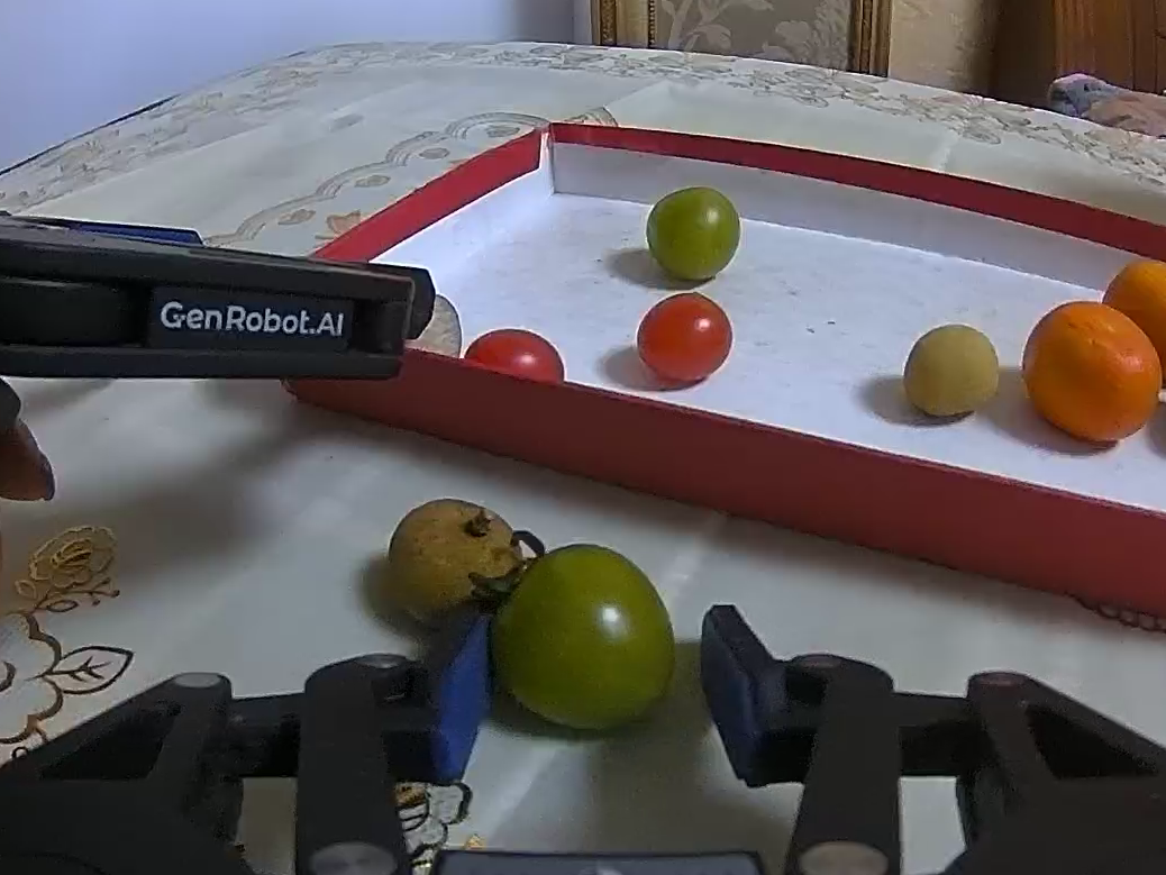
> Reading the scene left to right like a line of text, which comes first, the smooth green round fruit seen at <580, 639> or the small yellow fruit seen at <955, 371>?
the smooth green round fruit
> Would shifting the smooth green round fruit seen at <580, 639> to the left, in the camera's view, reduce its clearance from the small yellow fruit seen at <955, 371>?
no
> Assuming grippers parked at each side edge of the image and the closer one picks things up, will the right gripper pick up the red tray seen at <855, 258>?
yes
